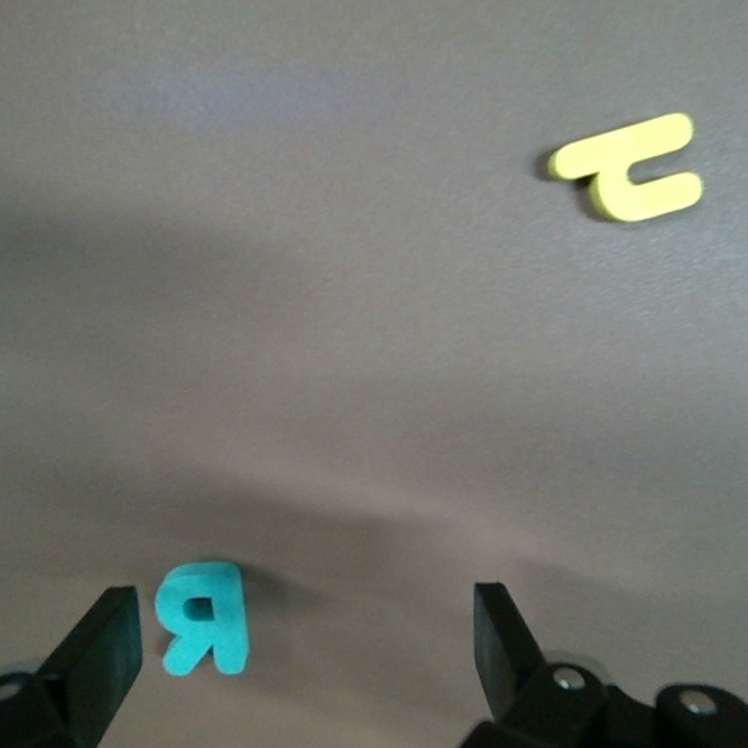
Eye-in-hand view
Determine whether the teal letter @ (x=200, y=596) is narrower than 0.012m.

No

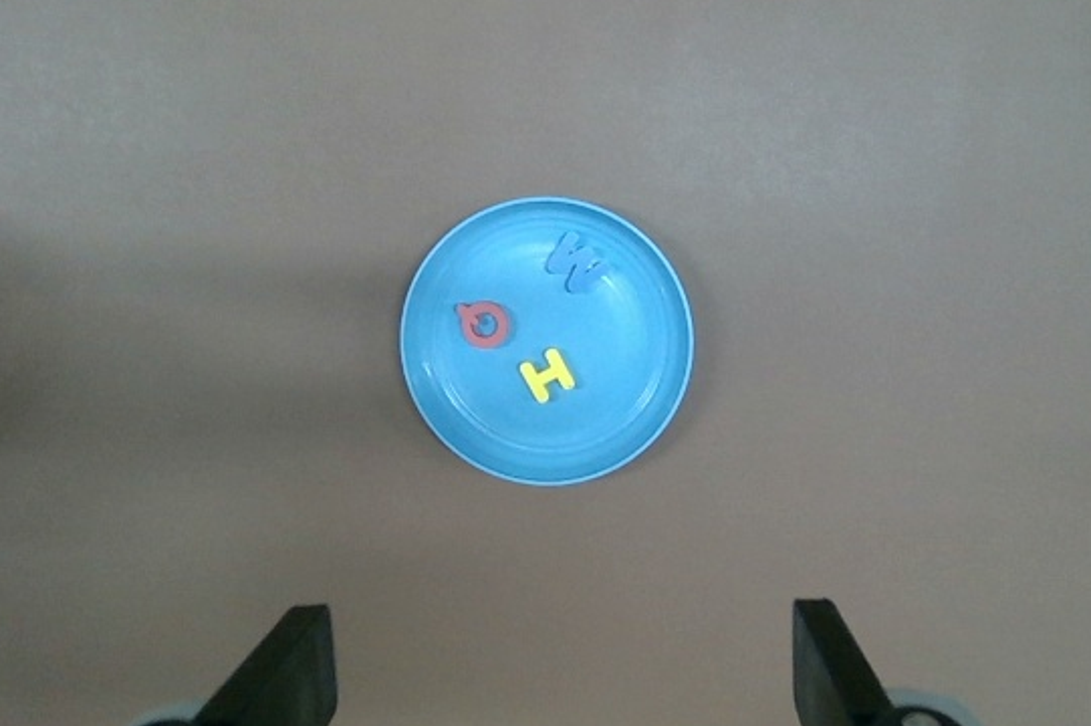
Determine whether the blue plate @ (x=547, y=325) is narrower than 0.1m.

No

